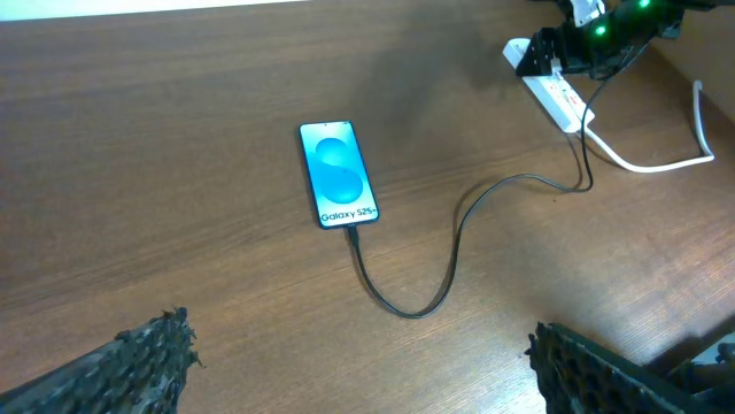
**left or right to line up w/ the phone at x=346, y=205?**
left

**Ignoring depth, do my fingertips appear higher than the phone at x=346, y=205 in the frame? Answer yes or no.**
no

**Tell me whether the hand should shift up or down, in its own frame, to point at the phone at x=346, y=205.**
down

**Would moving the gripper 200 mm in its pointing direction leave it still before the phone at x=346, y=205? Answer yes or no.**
yes

